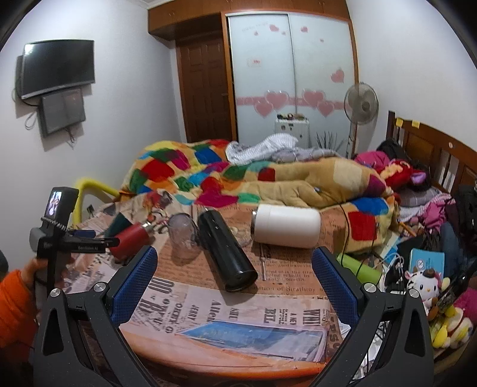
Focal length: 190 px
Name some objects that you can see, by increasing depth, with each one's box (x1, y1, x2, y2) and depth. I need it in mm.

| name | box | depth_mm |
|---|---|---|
| black bottle | [197, 210, 258, 292] | 288 |
| white bottle | [251, 204, 321, 248] | 339 |
| colorful patchwork blanket | [320, 195, 397, 254] | 511 |
| colorful patchwork blanket | [122, 140, 390, 208] | 960 |
| electric fan | [344, 82, 379, 154] | 1237 |

